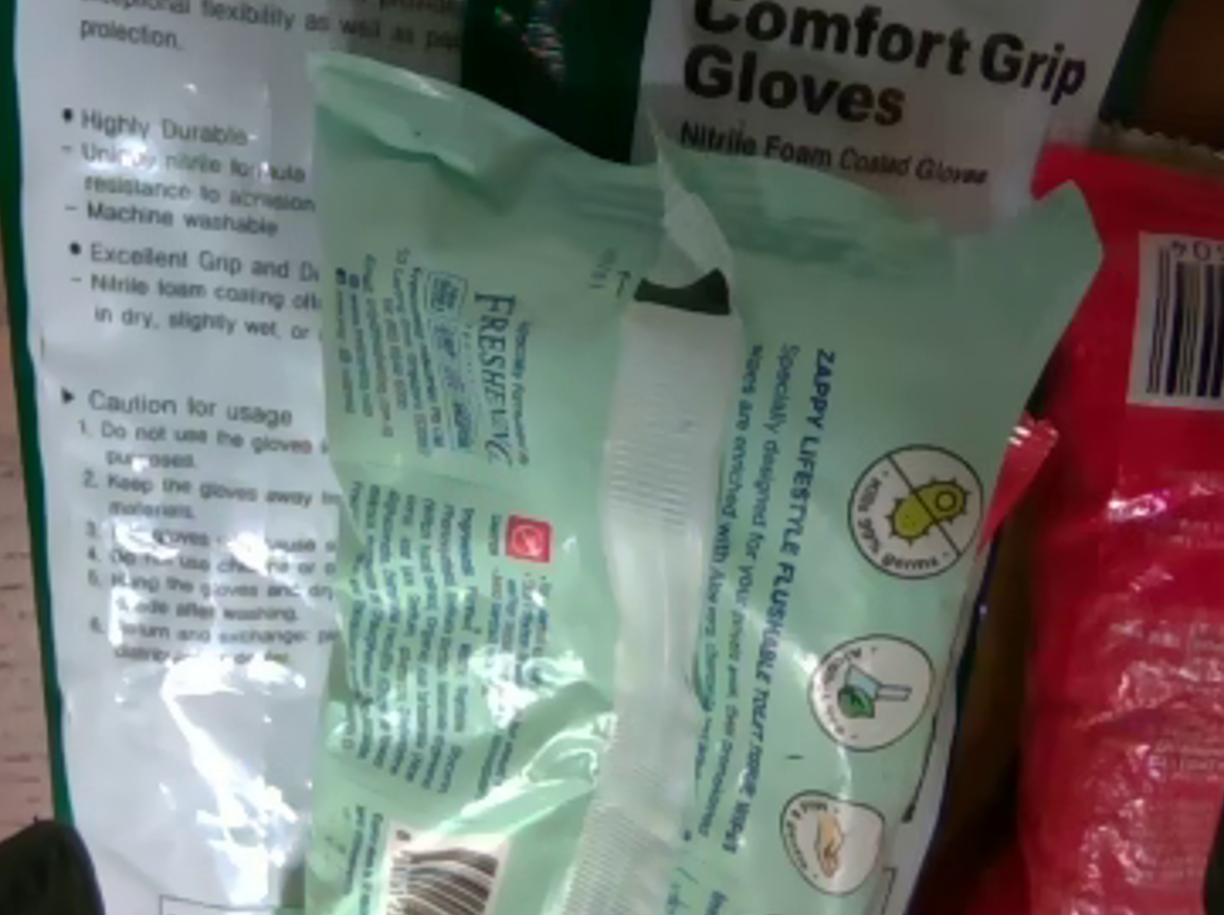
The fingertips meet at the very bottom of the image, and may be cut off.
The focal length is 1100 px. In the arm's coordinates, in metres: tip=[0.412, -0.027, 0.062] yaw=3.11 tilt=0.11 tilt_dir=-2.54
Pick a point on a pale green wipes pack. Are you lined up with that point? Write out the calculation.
Pale green wipes pack: pixel (673, 482)
Going straight down, the gripper lands at: (603, 706)
Offset right in the picture ~ 0.007 m
Offset up in the picture ~ 0.028 m
Picture right, in the arm's axes = (cos(yaw), sin(yaw)) = (cos(3.11), sin(3.11)) = (-1.000, 0.032)
Picture up, in the arm's axes = (-sin(yaw), cos(yaw)) = (-0.032, -1.000)
Move = offset right * picture right + offset up * picture up = 0.007 * (-1.000, 0.032) + 0.028 * (-0.032, -1.000) = (-0.008, -0.028) m
Goal = tip + move = (0.412, -0.027) + (-0.008, -0.028) = (0.404, -0.055) m
Distance to move = sqrt((-0.008)**2 + (-0.028)**2) = 0.029 m
Lined up (within 0.02 m)? 0.029 >= 0.02, so no
